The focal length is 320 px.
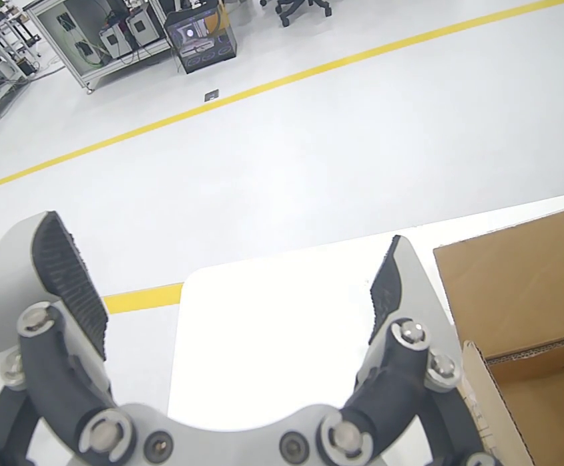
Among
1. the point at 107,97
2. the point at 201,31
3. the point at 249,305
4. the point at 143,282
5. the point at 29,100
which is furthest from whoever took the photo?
the point at 29,100

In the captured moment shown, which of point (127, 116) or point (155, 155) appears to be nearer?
point (155, 155)

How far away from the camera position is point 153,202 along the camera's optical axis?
1.781 m

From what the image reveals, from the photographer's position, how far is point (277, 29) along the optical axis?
8.772ft

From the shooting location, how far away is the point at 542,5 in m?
2.008

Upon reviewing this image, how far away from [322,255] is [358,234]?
772mm

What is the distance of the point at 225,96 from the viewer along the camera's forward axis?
2.249 m

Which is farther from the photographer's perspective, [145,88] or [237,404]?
[145,88]

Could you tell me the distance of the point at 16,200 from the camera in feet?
7.171

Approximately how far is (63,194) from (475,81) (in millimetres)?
2645

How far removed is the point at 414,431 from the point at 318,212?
42.85 inches

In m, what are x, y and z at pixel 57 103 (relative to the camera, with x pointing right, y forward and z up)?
(-2.487, 3.105, 1.449)

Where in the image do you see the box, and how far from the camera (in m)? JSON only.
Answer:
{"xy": [549, 273], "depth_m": 0.337}

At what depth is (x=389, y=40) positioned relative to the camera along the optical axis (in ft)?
7.078

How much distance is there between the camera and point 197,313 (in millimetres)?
623

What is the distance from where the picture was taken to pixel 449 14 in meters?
2.182

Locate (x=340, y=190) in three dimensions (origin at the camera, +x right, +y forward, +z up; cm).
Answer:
(26.5, 152.6, 19.8)

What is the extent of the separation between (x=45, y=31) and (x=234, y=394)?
3617 mm
